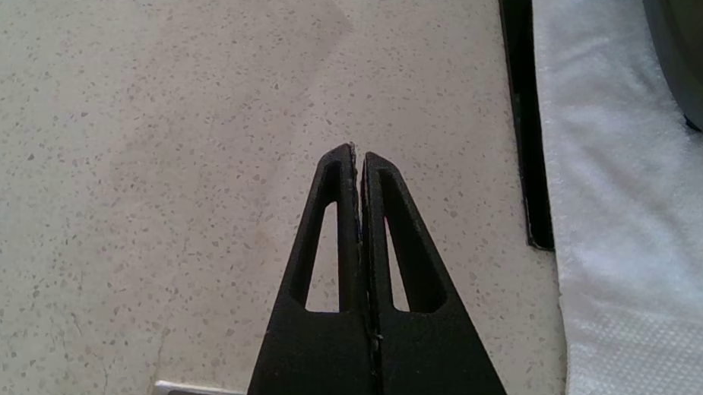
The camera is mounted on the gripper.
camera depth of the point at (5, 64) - 0.354 m.
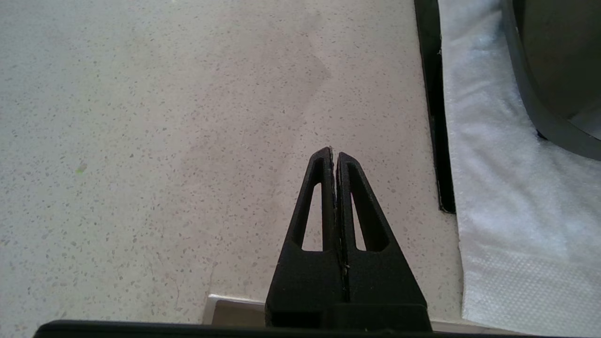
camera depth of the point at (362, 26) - 0.467 m.
